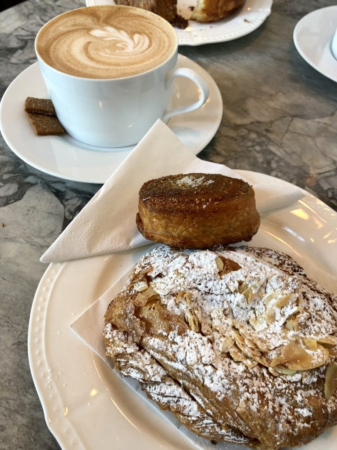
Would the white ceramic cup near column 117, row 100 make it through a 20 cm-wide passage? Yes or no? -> yes
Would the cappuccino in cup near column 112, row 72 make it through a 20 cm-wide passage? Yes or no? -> yes
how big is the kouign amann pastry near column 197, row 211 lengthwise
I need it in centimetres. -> About 7.3 cm, I think.
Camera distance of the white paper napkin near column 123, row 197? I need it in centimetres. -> Approximately 34.8 cm.
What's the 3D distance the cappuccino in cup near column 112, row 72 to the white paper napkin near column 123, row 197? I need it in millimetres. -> Straight line: 88 mm.
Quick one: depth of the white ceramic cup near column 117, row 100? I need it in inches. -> About 13.8 in from the camera.
